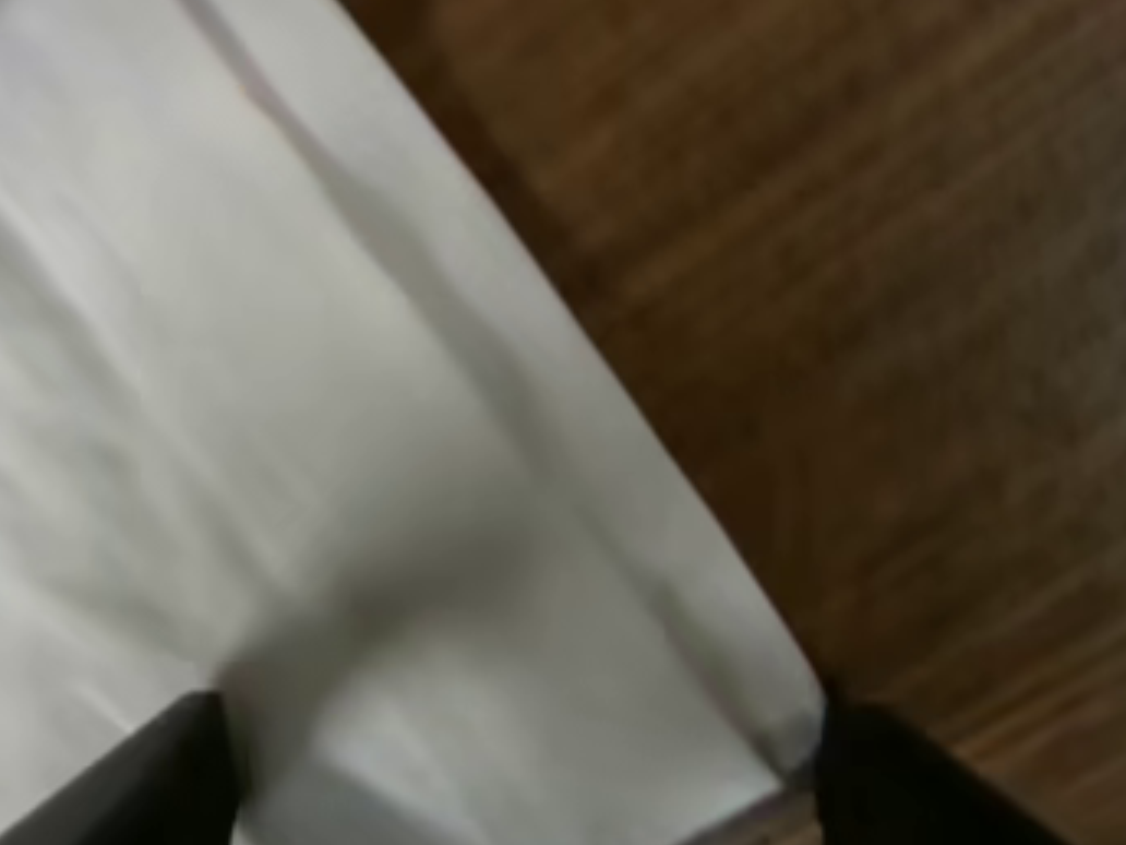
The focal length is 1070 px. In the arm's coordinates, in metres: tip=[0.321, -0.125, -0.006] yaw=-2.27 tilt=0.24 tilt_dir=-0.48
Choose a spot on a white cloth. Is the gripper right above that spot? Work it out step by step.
White cloth: at (70, 397)
Spot straight below the gripper: (551, 712)
Gap right in the image ~ -0.045 m
Gap up in the image ~ 0.030 m
Image right, in the arm's axes = (cos(yaw), sin(yaw)) = (cos(-2.27), sin(-2.27)) = (-0.644, -0.765)
Image up, in the arm's axes = (-sin(yaw), cos(yaw)) = (0.765, -0.644)
Move = gap right * image right + gap up * image up = -0.045 * (-0.644, -0.765) + 0.030 * (0.765, -0.644) = (0.052, 0.015) m
Target = tip + move = (0.321, -0.125) + (0.052, 0.015) = (0.373, -0.110) m
Length of the move = sqrt(0.052**2 + 0.015**2) = 0.054 m
Lined up (within 0.02 m)? 0.054 >= 0.02, so no
